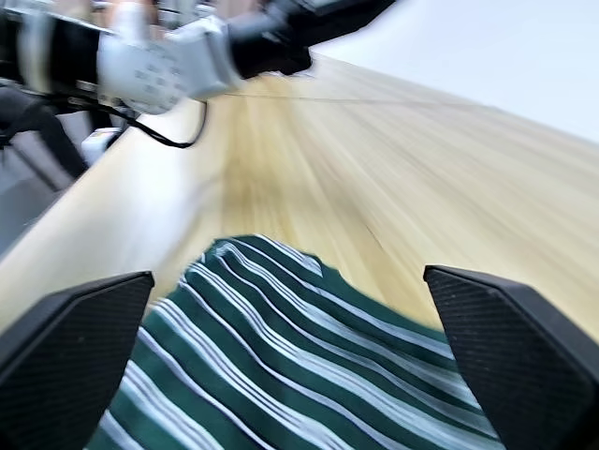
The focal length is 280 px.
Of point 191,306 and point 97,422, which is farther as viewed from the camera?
point 191,306

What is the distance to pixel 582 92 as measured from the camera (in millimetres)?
578

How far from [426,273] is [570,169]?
1.882 feet

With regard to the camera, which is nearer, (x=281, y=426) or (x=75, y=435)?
(x=75, y=435)

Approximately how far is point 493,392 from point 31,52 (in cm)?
34.5

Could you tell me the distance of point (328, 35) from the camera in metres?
0.244

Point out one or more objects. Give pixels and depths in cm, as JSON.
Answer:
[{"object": "striped cloth", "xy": [282, 376], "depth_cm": 16.5}]

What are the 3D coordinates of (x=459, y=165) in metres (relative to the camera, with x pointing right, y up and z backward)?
(0.258, 0.123, -0.461)

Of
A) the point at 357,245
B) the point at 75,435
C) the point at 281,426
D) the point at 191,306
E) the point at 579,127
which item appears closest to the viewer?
the point at 75,435

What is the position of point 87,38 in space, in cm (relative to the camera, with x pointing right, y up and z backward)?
(-17.0, 16.2, -22.4)

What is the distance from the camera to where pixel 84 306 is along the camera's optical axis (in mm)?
66

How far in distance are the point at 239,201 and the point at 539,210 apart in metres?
0.376

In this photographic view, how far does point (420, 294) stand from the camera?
22.8 cm

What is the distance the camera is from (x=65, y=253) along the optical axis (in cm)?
24.7

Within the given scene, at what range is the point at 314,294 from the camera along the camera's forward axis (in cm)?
21.2

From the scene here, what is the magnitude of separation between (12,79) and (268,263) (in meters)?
0.260

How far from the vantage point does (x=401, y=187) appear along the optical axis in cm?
38.7

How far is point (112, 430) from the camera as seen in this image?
14.2 cm
